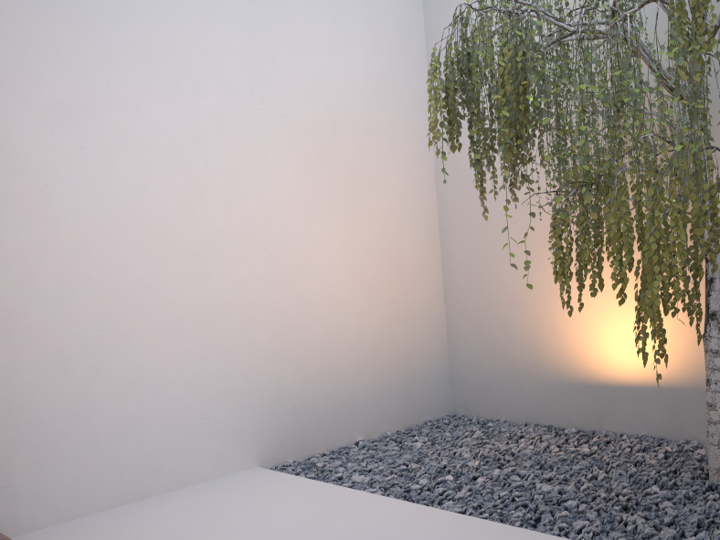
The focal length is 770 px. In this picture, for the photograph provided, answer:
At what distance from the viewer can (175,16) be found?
4364mm

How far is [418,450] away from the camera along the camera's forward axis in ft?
14.8

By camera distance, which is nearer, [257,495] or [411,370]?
[257,495]

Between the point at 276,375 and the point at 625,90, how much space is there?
268cm

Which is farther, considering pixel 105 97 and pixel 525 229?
pixel 525 229

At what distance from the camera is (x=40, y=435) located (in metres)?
3.91

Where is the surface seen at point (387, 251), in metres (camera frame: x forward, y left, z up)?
(5.11, -0.19, 0.12)

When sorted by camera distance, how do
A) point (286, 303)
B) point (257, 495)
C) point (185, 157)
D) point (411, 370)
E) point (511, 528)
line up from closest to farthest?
point (511, 528)
point (257, 495)
point (185, 157)
point (286, 303)
point (411, 370)

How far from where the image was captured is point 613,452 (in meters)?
3.83

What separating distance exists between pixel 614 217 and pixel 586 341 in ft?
7.28

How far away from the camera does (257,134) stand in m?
4.60

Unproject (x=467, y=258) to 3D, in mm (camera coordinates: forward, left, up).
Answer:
(5165, -718, 80)

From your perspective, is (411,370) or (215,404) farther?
(411,370)

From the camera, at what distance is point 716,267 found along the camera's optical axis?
2.28m

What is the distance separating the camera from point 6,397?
3.84 m

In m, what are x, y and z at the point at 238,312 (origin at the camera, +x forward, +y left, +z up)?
(4.49, 0.64, -0.23)

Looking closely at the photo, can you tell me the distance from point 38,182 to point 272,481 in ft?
5.94

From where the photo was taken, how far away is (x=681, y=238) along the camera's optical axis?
216 centimetres

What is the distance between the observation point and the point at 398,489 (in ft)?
12.4

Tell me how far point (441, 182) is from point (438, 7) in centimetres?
116

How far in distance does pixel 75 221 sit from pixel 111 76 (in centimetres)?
74

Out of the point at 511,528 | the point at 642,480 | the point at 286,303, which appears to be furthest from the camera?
the point at 286,303

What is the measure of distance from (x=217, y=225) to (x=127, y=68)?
88 centimetres
